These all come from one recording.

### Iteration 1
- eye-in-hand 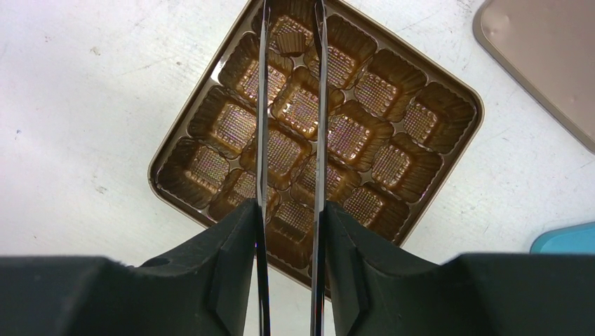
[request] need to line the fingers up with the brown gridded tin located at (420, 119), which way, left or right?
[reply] right
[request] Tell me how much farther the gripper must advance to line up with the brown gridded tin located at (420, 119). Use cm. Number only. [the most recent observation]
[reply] 11.2

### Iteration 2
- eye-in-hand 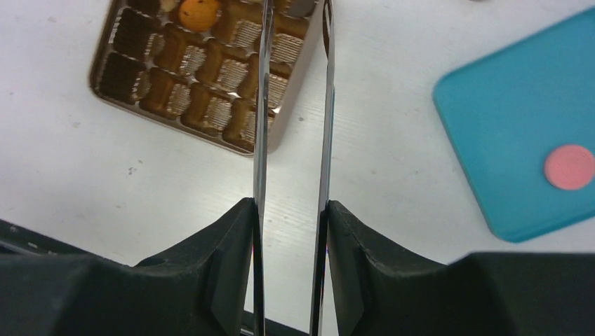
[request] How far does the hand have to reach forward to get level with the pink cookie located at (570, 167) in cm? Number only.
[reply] 10.7
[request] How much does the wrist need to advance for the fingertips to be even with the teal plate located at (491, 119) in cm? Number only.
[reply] 15.0

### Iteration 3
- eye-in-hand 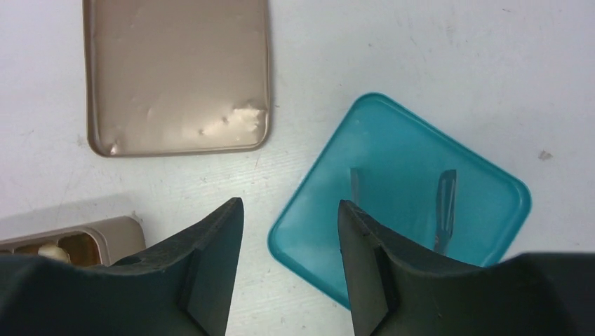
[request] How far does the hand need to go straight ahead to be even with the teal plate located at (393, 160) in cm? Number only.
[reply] 10.8
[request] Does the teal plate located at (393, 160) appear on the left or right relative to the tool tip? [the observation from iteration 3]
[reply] right
